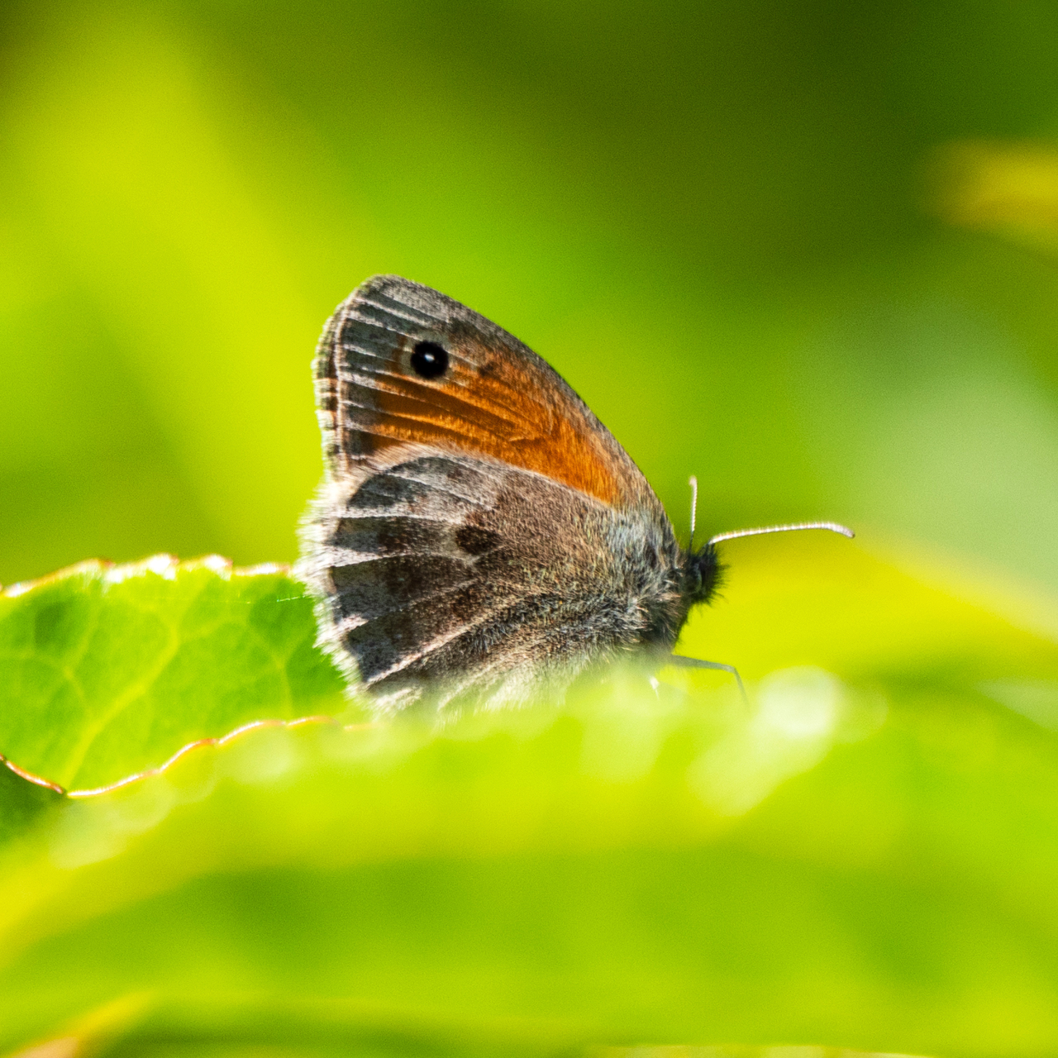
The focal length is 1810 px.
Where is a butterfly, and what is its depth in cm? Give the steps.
Location: (475, 517)
Endpoints: (327, 321), (593, 664)
Size in pixels = √((593 − 327)² + (664 − 321)²) = 434 px
Actual size ≈ 1.9 cm
Distance = focal length × actual size ÷ size in pixels = 1810 × 1.9 ÷ 434 = 7.9 cm
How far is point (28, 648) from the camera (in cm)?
5.5
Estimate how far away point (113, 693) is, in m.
0.055
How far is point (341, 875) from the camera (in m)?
0.042
